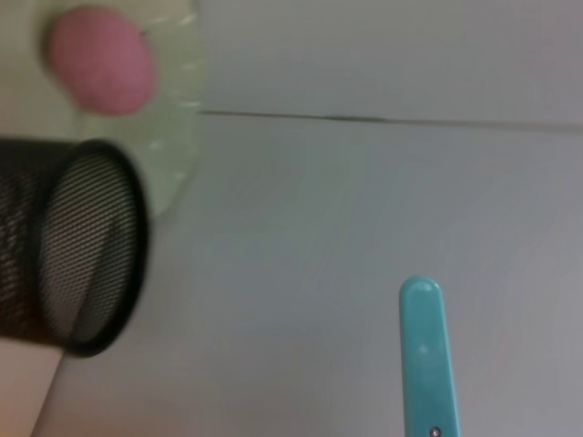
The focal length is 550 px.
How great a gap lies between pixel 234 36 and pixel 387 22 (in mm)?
146

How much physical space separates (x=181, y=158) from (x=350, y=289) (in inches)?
6.78

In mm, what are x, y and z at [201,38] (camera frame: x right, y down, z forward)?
(-75, -142, 435)

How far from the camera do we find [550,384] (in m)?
0.35

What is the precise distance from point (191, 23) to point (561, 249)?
32.1 cm

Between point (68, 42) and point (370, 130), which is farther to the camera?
point (370, 130)

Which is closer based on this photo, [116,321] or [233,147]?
[116,321]

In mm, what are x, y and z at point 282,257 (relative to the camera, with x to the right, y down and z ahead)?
(-11, 28, 415)

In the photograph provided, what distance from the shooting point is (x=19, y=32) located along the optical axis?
0.29 m

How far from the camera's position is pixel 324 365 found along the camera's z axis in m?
0.37

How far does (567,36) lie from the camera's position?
478 millimetres

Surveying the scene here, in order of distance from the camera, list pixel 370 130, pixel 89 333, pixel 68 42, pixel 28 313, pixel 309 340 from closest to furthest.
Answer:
pixel 28 313 → pixel 89 333 → pixel 68 42 → pixel 309 340 → pixel 370 130

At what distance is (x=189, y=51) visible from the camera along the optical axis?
43.4 centimetres

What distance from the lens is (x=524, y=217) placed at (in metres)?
0.42

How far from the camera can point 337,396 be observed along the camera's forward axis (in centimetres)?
35.8

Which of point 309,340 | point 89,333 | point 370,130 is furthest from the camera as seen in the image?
point 370,130

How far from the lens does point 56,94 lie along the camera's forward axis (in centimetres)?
33.5

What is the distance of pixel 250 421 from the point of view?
1.157 feet

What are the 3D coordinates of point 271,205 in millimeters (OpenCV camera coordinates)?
(-21, -12, 440)

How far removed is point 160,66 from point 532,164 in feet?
0.98

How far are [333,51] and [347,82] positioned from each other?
3.6cm

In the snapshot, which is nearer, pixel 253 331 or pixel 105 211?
pixel 105 211

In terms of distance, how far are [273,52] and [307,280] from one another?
0.779 feet
